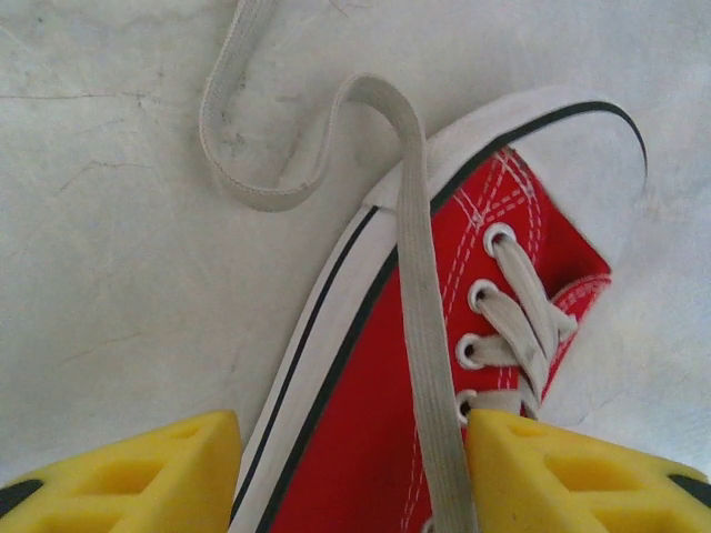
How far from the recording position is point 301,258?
0.427 ft

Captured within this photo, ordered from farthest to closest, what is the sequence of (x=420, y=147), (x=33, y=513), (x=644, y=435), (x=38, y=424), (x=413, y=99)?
1. (x=644, y=435)
2. (x=413, y=99)
3. (x=420, y=147)
4. (x=38, y=424)
5. (x=33, y=513)

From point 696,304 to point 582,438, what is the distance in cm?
31.2

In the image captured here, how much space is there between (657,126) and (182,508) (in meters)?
0.285

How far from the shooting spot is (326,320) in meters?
0.115

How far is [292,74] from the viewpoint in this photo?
120 mm

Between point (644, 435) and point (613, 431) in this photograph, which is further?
point (644, 435)

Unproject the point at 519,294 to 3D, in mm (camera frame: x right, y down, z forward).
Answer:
(47, 7, 121)

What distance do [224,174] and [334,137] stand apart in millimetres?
36

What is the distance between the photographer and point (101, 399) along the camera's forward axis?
0.348ft

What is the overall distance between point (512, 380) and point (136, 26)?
0.128 metres

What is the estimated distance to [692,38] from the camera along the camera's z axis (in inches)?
9.65

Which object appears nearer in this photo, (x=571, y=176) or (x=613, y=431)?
(x=571, y=176)

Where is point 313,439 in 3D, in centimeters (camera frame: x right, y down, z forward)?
(-0.9, 4.3, 11.0)

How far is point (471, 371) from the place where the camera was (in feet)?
0.383

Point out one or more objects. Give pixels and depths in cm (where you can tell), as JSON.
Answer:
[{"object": "whitish lace", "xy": [414, 222]}, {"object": "shoe", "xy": [544, 222], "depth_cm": 12.8}]

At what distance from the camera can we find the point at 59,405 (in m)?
0.101

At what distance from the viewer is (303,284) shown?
13.2 cm
